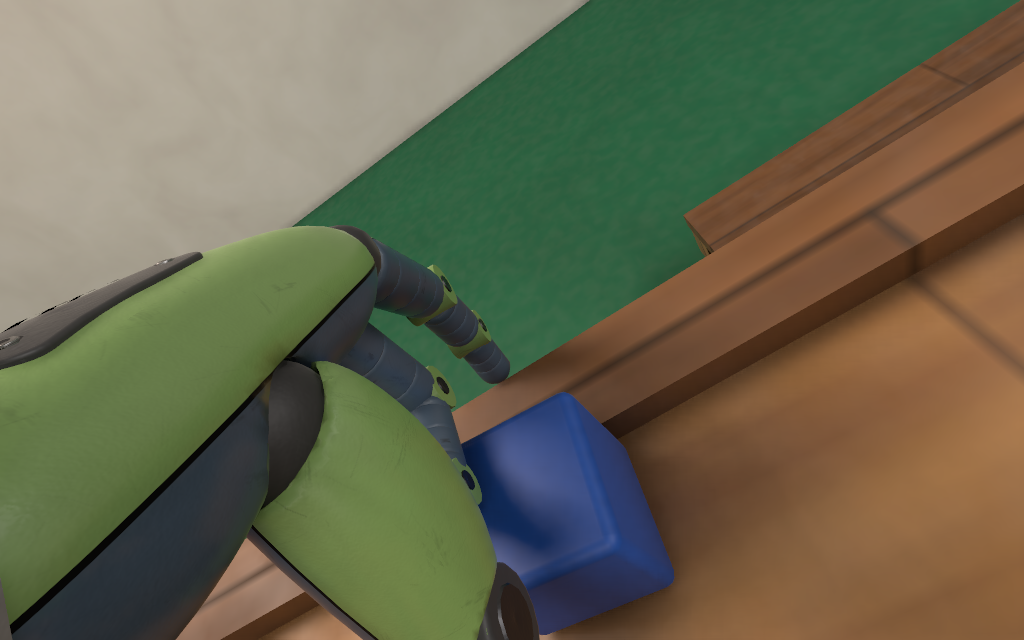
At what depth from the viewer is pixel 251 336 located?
0.075 meters

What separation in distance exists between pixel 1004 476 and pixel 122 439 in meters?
0.189

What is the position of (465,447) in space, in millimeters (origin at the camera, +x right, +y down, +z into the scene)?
(-15, 40, 172)

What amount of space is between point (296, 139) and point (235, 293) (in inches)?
105.79

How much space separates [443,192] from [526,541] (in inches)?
83.18

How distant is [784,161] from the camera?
1178 mm

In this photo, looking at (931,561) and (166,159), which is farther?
(166,159)

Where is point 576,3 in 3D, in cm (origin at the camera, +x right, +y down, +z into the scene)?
(28.0, -137.6, 237.8)

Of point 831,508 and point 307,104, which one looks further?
point 307,104

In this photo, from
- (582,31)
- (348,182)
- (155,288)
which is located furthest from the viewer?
(348,182)

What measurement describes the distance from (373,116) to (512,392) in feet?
8.320

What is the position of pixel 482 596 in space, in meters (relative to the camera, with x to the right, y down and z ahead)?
(-0.005, 0.046, 0.092)

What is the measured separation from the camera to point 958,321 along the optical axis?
6.49 inches

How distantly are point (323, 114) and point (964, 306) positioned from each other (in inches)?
103.10

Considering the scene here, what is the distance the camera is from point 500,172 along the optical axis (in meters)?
2.027

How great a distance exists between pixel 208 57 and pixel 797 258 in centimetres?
257.5

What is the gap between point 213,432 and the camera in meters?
0.062

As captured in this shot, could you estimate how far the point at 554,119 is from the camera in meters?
2.027

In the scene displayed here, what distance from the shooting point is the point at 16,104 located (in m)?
2.107

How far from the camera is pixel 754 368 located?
19.0 cm

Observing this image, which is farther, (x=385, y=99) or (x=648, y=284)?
(x=385, y=99)

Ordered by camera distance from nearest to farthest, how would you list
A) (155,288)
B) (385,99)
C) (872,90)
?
1. (155,288)
2. (872,90)
3. (385,99)

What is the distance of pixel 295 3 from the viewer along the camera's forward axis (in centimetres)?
211.6
